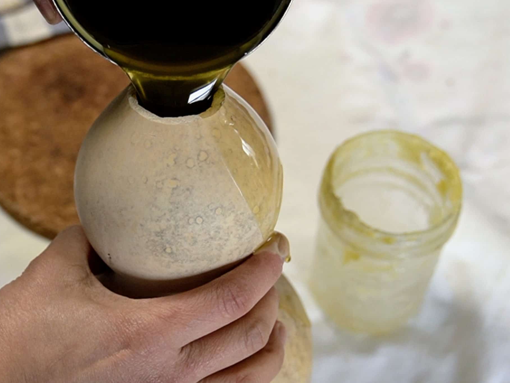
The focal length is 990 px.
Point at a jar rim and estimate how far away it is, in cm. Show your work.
Pixel: (382, 236)
Edge pixels: (320, 206), (461, 196)
Apparent size = √((461 − 320)² + (206 − 196)²) = 141 px
Physical size ≈ 7.6 cm
Depth = focal length × physical size / apparent size = 990 × 7.6 / 141 = 53.4 cm
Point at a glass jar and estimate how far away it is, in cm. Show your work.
Pixel: (382, 228)
Edge pixels: (355, 330), (406, 133)
Apparent size = √((406 − 355)² + (330 − 133)²) = 203 px
Physical size ≈ 11.6 cm
Depth = focal length × physical size / apparent size = 990 × 11.6 / 203 = 56.6 cm
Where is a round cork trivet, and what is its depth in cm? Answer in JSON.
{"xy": [50, 125], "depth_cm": 65.4}
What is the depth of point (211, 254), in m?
0.439
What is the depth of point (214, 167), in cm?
42.4
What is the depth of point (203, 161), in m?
0.422
